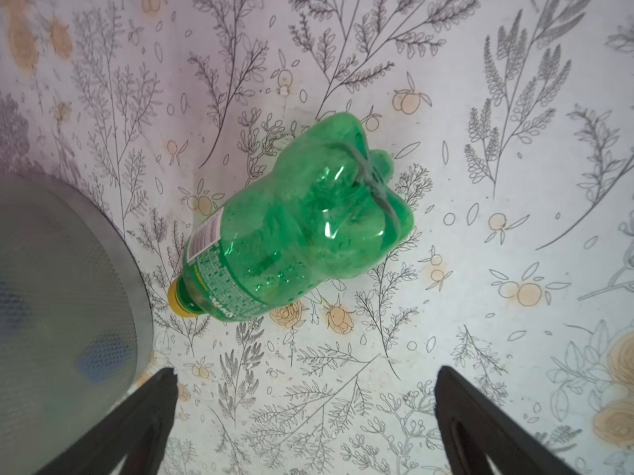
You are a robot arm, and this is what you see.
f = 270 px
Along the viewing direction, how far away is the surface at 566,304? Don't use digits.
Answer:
fifteen centimetres
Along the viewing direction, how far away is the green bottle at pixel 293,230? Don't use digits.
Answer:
ten centimetres
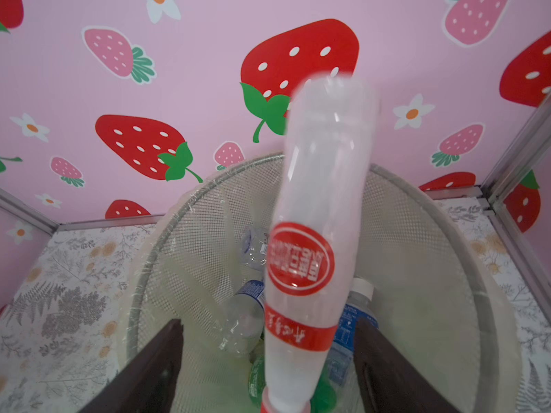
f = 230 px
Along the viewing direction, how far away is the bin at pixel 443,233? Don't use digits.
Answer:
eighteen centimetres
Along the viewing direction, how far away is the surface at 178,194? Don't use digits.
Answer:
fifty-nine centimetres
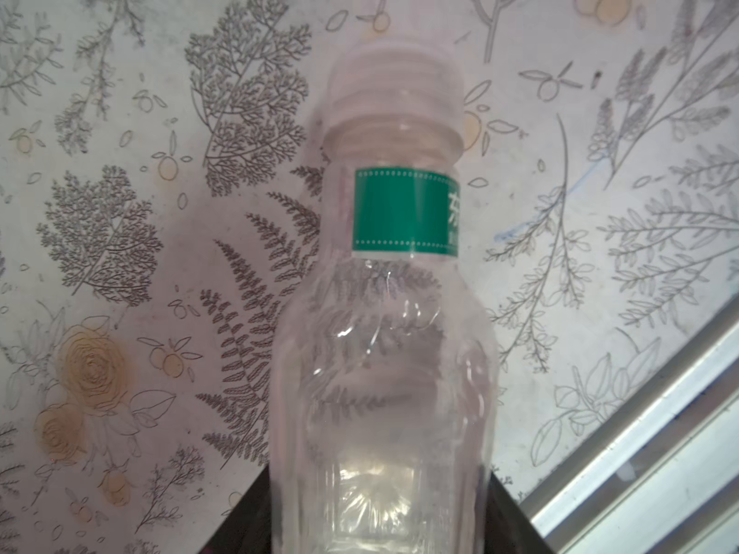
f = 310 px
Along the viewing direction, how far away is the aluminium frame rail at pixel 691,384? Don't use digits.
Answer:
eleven centimetres
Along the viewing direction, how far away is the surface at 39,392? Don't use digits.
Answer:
sixteen centimetres
